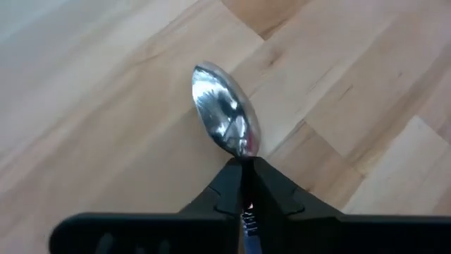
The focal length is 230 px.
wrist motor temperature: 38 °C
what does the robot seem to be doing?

picking up or holding a spoon

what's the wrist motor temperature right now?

the wrist motor is at 38 °C.

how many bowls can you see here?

none

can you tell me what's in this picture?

a black gripper is at a shiny silver spoon over a pale wooden surface.

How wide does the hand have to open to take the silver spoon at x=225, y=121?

About 0.9 inches

